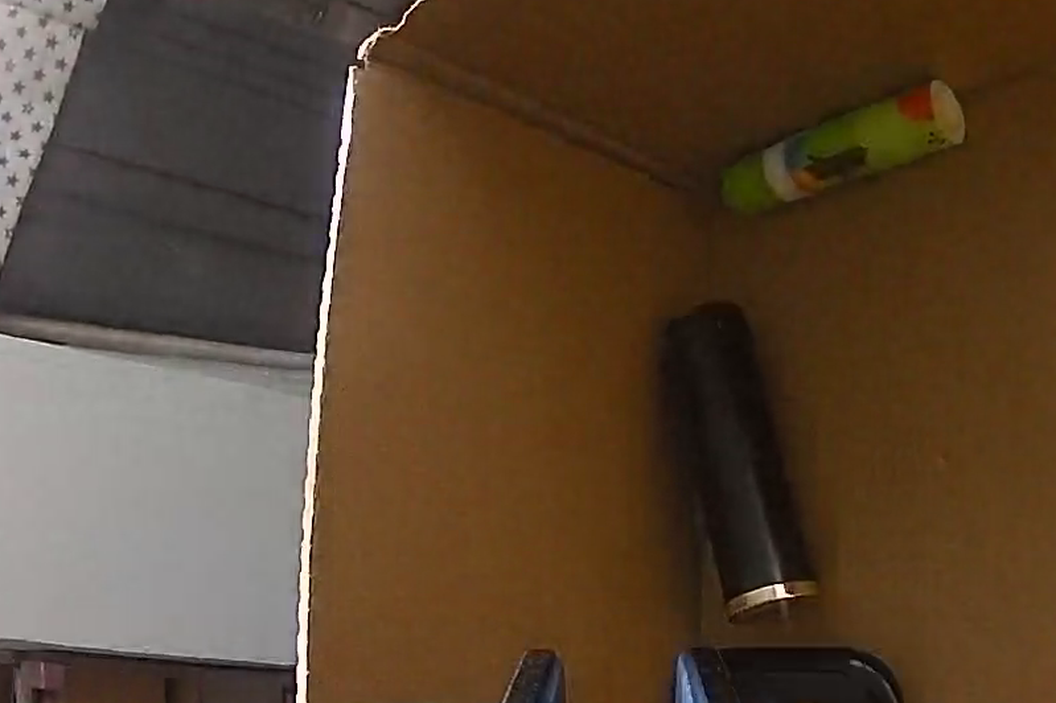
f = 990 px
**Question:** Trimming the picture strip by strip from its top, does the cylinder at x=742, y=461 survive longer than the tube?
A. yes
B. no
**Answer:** A.

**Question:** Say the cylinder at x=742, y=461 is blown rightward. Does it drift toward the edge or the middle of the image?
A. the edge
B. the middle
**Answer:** A.

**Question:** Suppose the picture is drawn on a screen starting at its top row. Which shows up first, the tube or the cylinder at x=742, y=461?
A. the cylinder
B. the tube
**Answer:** B.

